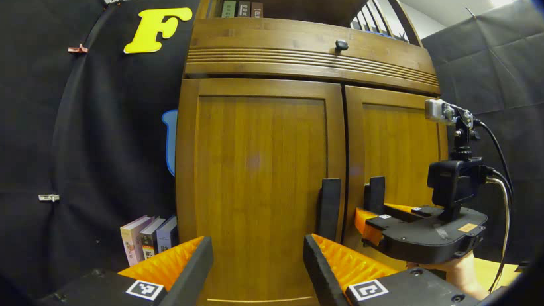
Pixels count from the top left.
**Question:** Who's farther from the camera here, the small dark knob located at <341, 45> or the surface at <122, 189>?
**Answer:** the surface at <122, 189>

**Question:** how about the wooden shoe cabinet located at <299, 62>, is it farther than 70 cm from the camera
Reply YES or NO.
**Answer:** NO

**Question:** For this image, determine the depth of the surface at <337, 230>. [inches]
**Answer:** 13 in

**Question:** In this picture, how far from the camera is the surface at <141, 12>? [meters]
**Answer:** 0.68 m

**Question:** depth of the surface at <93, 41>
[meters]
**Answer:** 0.60 m

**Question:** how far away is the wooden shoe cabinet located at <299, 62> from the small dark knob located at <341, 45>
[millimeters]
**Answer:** 94 mm

